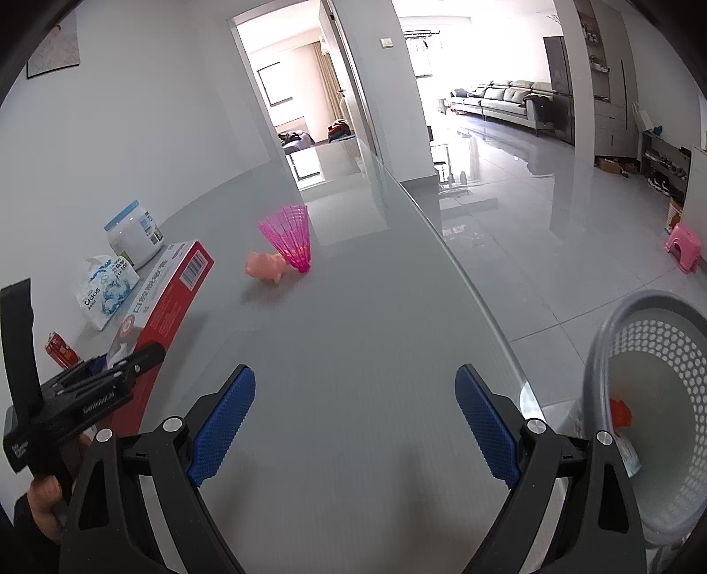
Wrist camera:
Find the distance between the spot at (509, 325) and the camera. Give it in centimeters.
about 101.7 cm
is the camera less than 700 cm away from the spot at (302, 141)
yes
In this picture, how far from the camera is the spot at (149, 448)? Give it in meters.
about 0.052 m
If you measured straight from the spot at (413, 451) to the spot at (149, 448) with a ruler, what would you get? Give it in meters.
about 0.136 m
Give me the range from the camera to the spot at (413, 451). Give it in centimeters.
about 14.0 cm
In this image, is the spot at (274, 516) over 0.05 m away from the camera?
yes
